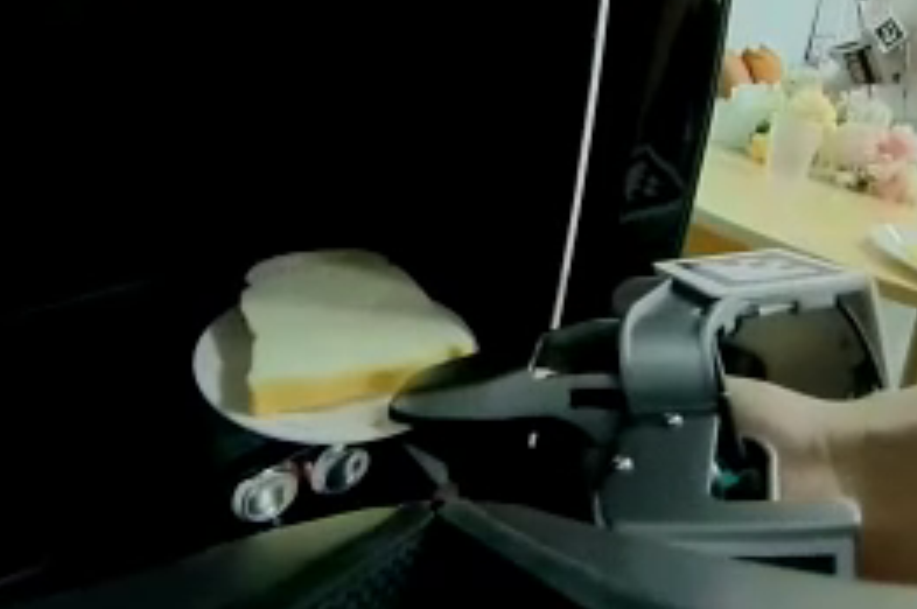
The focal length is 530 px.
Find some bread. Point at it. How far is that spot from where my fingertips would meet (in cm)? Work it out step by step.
Where the fingertips would meet: at (459, 494), depth ≈ 11.0 cm
Bread: at (341, 330), depth ≈ 26.7 cm
Ahead = object depth − fingertip depth = 26.7 − 11.0 = 15.7 cm
Right of the fingertips ≈ -5.0 cm
Down from the fingertips ≈ -1.3 cm
Total distance = √(ahead² + right² + down²) = √(15.7² + (-5.0)² + (-1.3)²) = 16.5 cm
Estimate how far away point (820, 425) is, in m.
0.14
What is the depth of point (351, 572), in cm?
7.9
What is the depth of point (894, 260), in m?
0.35
